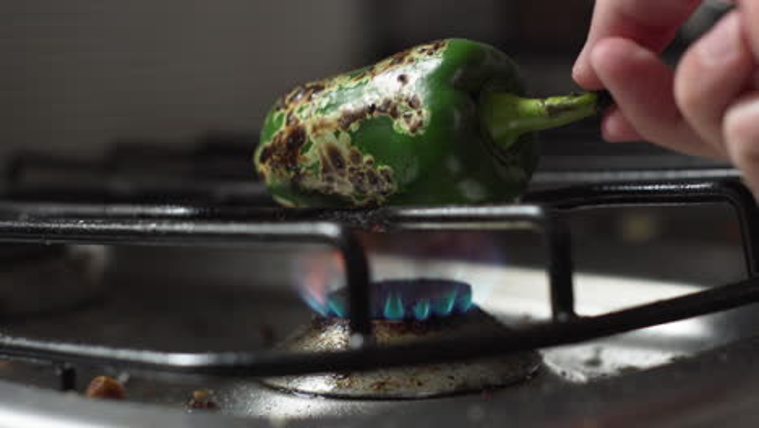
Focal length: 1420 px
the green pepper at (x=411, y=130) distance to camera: 522 millimetres
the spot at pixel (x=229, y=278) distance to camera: 776 millimetres
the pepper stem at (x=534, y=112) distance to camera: 515 millimetres
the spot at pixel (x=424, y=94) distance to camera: 522 millimetres
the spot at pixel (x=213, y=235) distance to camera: 432 millimetres
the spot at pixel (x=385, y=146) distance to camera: 527 millimetres
